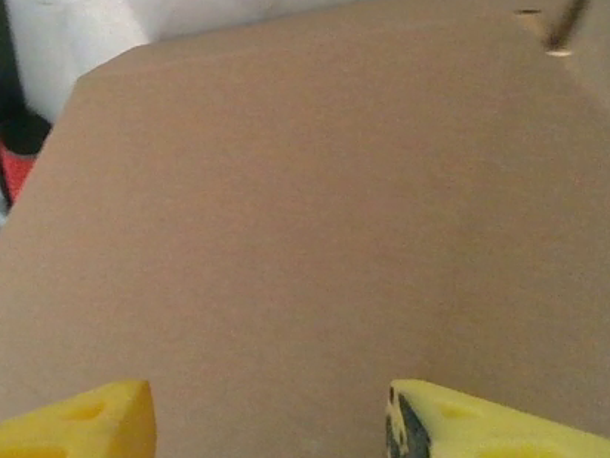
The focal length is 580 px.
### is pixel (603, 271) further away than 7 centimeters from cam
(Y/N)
Y

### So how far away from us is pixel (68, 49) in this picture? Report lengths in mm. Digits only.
318

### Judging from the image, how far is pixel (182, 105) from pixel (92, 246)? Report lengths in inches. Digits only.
2.1

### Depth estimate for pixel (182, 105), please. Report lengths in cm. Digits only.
18.0

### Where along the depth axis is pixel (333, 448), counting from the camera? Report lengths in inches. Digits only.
4.2

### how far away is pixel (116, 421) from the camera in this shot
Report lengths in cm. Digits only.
7.6

